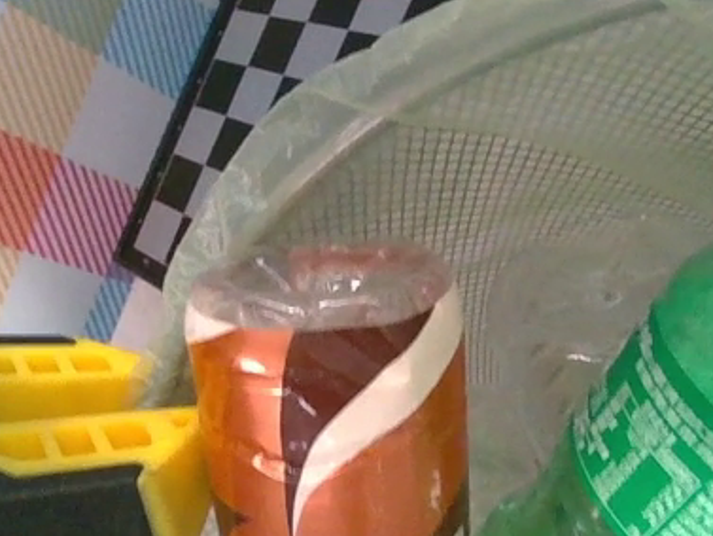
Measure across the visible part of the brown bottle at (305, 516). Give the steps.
Real size ~ 5.4 cm
Endpoints: (217, 523), (468, 504)
Size in the image = sqrt((468 - 217)**2 + (523 - 504)**2) = 252 px
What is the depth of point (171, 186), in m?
0.578
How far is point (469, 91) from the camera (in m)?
0.151
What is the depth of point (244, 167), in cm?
16.8
